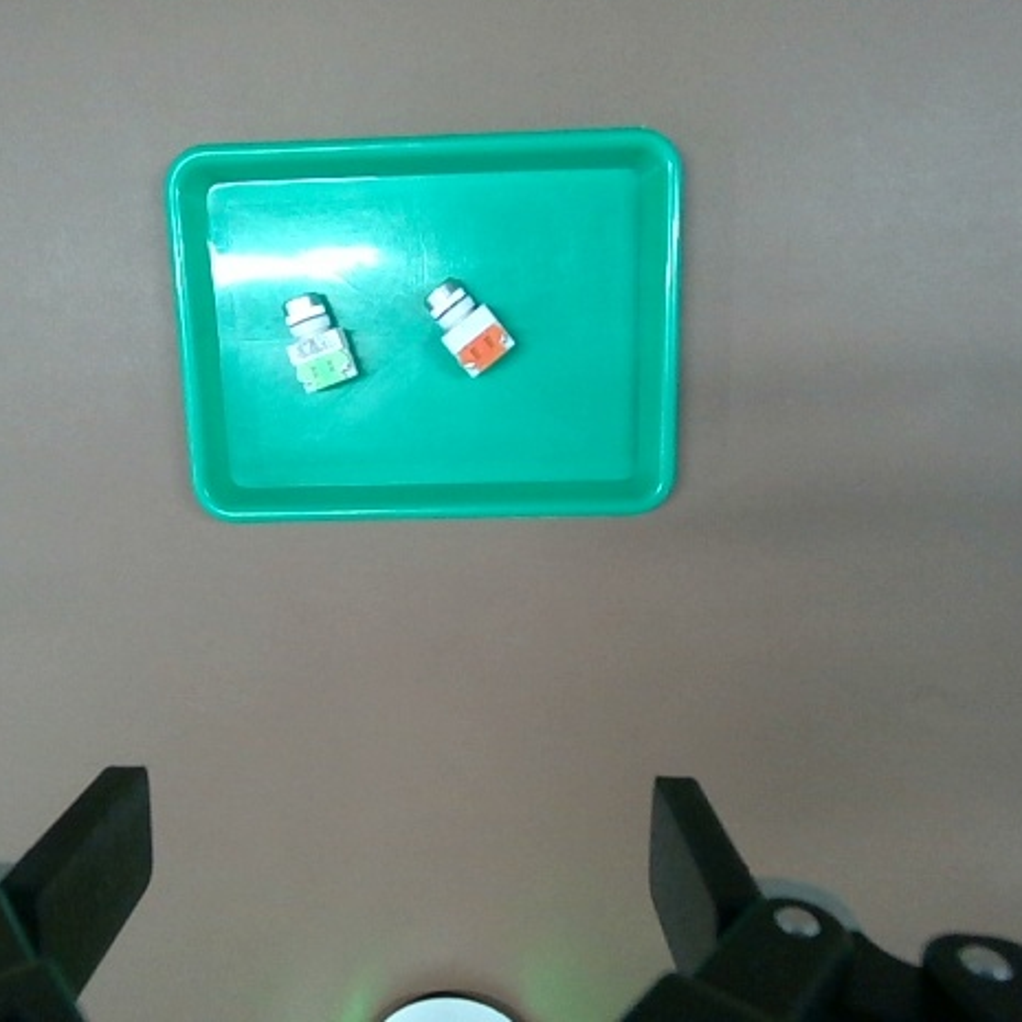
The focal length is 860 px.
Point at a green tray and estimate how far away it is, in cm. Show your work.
Pixel: (559, 225)
Edges: (182, 338), (678, 318)
Apparent size = √((678 - 182)² + (338 - 318)²) = 496 px
True size ≈ 33.7 cm
Depth = focal length × true size / apparent size = 860 × 33.7 / 496 = 58.4 cm
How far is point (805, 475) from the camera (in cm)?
61.2
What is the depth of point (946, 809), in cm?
66.7
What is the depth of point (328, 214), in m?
0.580
